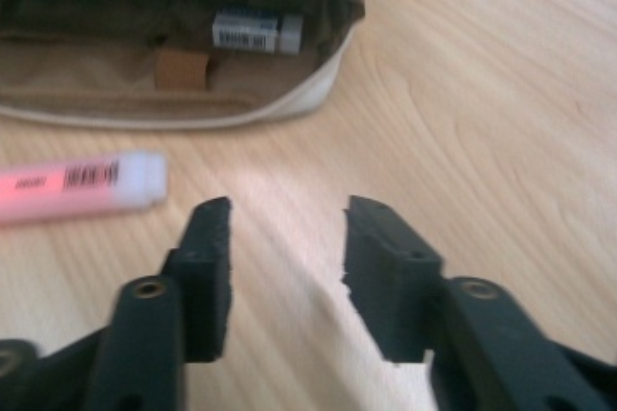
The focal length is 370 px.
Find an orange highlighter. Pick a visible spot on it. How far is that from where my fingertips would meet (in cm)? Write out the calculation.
Where the fingertips would meet: at (285, 226), depth ≈ 11.2 cm
Orange highlighter: at (117, 182), depth ≈ 15.0 cm
Forward = object depth − fingertip depth = 15.0 − 11.2 = 3.8 cm
Right of the fingertips ≈ -6.5 cm
Down from the fingertips ≈ -1.6 cm
Distance = √(forward² + right² + down²) = √(3.8² + (-6.5)² + (-1.6)²) = 7.7 cm
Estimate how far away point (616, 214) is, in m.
0.14
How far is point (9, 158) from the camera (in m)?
0.18
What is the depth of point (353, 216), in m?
0.10
